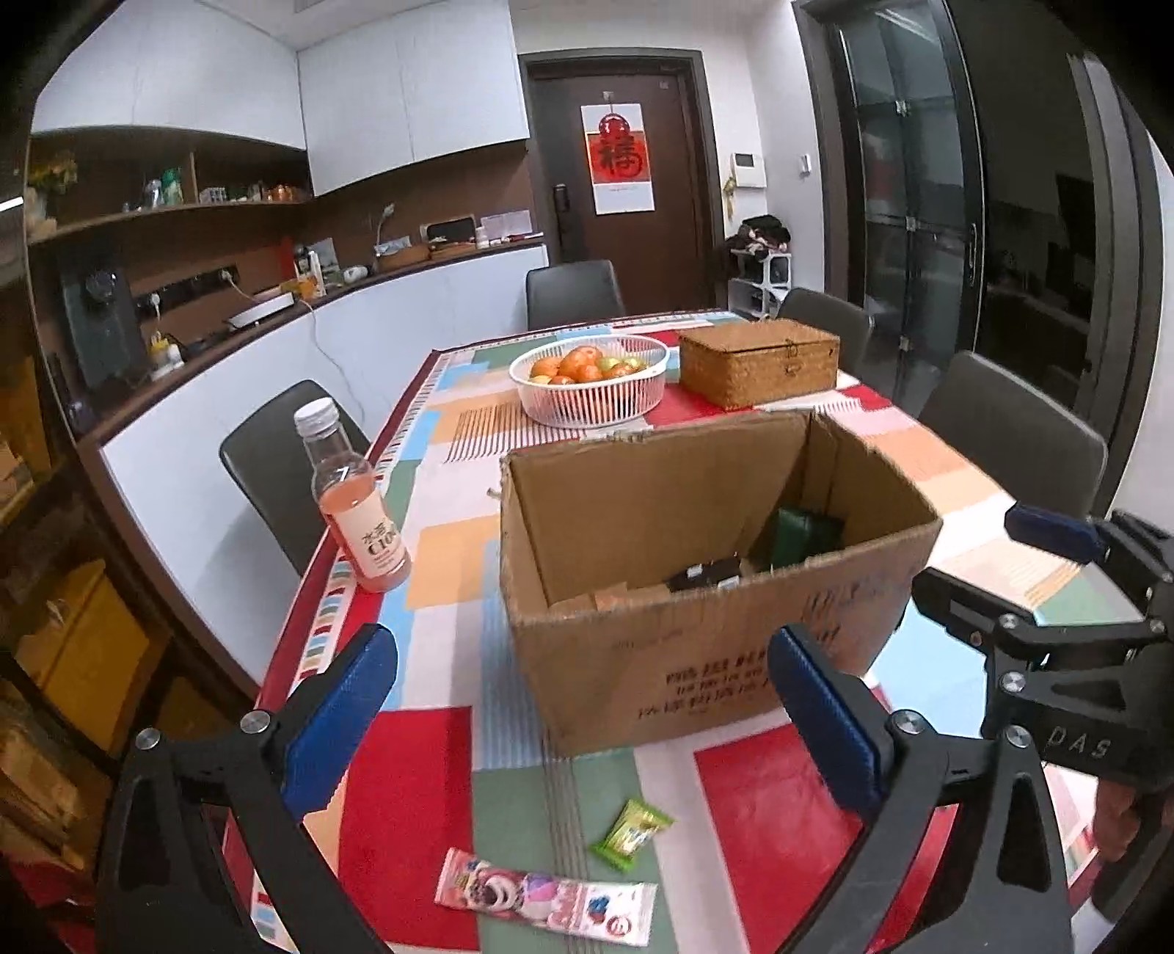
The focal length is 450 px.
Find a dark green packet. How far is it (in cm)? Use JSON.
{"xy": [803, 536], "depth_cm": 29.8}
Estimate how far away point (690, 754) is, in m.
0.254
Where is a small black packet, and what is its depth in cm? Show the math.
Pixel: (708, 574)
Endpoints: (665, 585), (741, 567)
Size in the image = √((741 − 665)² + (585 − 567)²) = 78 px
Actual size ≈ 6.5 cm
Depth = focal length × actual size ÷ size in the image = 450 × 6.5 ÷ 78 = 37.5 cm
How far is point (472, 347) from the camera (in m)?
1.165
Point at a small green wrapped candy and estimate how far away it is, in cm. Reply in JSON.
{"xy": [631, 835], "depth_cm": 20.3}
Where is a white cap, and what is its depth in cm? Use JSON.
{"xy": [317, 418], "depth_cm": 32.9}
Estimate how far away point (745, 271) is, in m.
2.045
